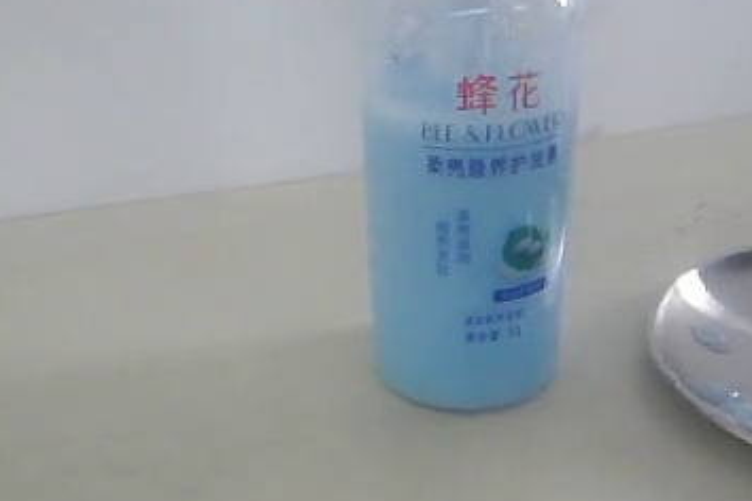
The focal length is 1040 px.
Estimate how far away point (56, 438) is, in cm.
44.7
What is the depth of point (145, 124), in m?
0.616
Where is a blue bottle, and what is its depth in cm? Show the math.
Position in the image: (470, 217)
Edges: (365, 172), (571, 176)
Apparent size = √((571 - 365)² + (176 - 172)²) = 206 px
Real size ≈ 8.1 cm
Distance from the camera = focal length · real size / apparent size = 1040 · 8.1 / 206 = 40.9 cm
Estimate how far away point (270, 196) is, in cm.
65.1
